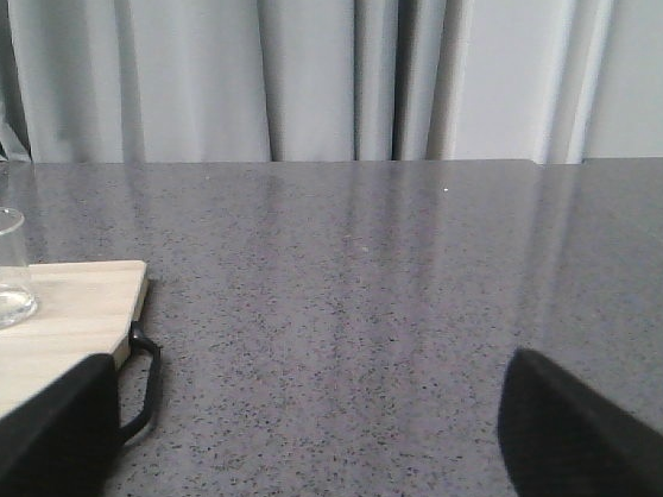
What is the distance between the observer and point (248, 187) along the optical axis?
653 millimetres

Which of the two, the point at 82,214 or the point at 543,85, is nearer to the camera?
the point at 82,214

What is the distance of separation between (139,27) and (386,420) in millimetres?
592

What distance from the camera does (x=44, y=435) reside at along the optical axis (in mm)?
85

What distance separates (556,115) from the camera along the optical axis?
76.3cm

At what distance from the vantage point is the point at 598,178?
715 mm

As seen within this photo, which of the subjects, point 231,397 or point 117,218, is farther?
point 117,218

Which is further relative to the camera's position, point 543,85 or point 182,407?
point 543,85

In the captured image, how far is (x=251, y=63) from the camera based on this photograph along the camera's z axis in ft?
2.317

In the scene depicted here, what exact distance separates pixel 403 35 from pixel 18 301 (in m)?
0.557

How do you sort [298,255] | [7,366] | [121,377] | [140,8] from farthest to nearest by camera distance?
1. [140,8]
2. [298,255]
3. [121,377]
4. [7,366]

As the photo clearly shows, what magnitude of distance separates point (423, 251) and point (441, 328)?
0.124 m

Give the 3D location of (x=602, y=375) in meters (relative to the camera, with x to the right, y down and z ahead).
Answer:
(0.162, 0.075, 0.355)

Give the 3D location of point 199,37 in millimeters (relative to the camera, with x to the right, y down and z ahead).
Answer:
(-156, -249, 680)

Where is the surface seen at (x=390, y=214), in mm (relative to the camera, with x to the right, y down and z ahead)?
(59, -34, 587)

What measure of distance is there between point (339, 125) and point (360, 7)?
5.57 inches

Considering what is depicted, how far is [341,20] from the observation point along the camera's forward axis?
69.0 cm

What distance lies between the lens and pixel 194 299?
0.423m

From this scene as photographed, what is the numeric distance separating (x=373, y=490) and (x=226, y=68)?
1.828ft

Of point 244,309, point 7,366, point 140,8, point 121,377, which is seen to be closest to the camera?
point 7,366

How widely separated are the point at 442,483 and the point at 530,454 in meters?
0.184

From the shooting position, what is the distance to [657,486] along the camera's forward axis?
0.073 meters

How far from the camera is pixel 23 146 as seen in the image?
71.0 cm
